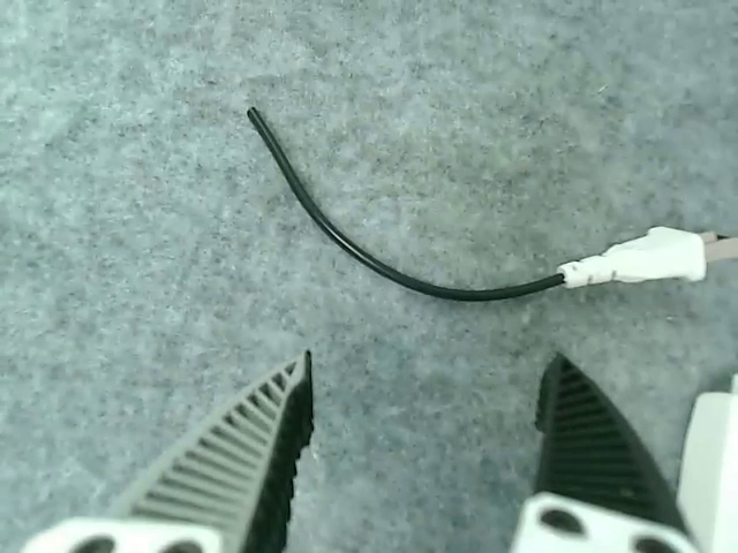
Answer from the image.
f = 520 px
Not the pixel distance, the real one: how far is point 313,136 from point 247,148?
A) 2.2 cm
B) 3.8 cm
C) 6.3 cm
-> A) 2.2 cm
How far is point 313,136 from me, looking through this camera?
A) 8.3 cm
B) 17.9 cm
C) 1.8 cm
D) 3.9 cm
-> B) 17.9 cm
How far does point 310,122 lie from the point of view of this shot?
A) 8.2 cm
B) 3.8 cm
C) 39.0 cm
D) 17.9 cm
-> D) 17.9 cm
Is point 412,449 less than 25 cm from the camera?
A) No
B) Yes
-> B) Yes
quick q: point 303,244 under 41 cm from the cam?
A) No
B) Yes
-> B) Yes
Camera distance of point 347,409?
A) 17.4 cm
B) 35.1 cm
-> A) 17.4 cm
